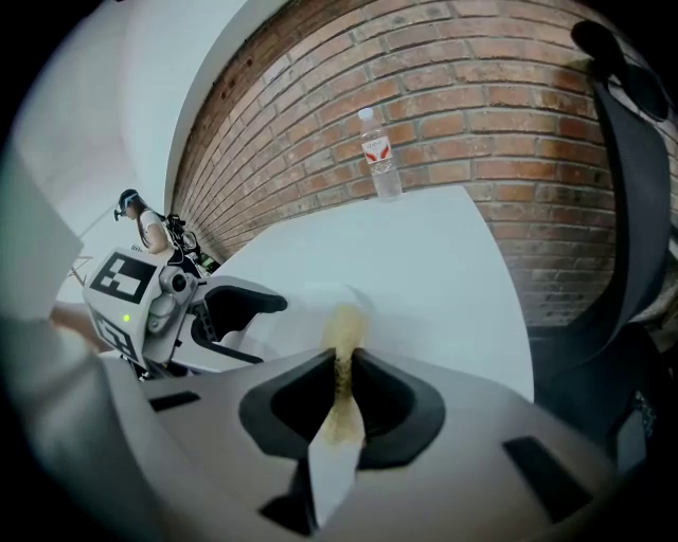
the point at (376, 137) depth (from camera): 28.4 centimetres
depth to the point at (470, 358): 9.2 centimetres
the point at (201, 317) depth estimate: 15.1 centimetres
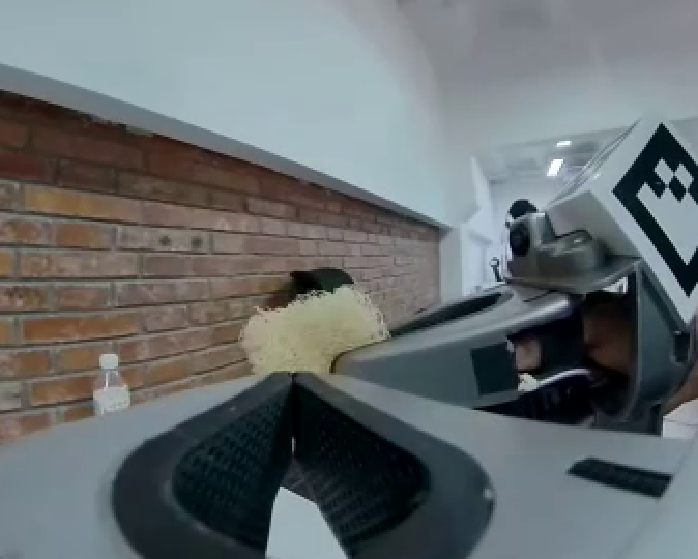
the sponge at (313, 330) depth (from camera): 14.7 centimetres
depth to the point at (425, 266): 246.2 centimetres
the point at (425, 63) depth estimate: 234.1 centimetres
